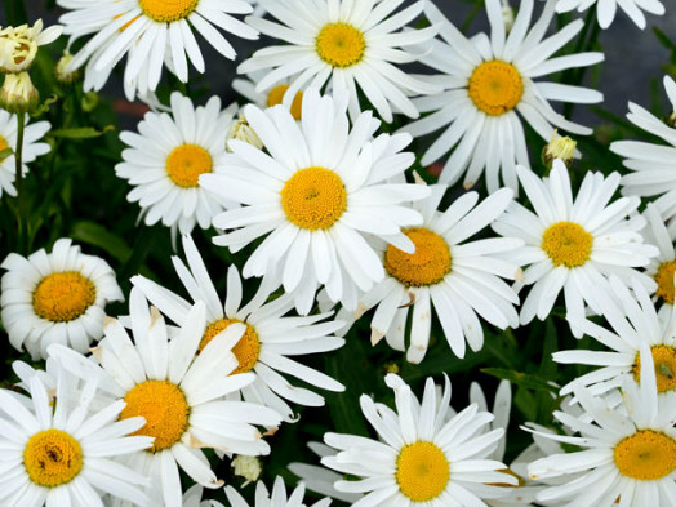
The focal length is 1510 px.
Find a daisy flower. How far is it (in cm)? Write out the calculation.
Position in the image: (318, 199)
Edge pixels: (307, 312), (310, 93)
Span in pixels = √((310 - 307)² + (312 - 93)²) = 219 px
Physical span ≈ 7.1 cm
Depth = focal length × physical span / span in pixels = 1510 × 7.1 / 219 = 49.0 cm
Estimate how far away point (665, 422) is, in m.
0.480
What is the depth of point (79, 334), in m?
0.526
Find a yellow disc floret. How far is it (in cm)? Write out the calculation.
Position in the image: (159, 412)
Edge pixels: (139, 383), (177, 440)
Span in pixels = √((177 - 139)² + (440 - 383)²) = 69 px
Physical span ≈ 2.1 cm
Depth = focal length × physical span / span in pixels = 1510 × 2.1 / 69 = 46.0 cm
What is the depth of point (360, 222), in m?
0.484
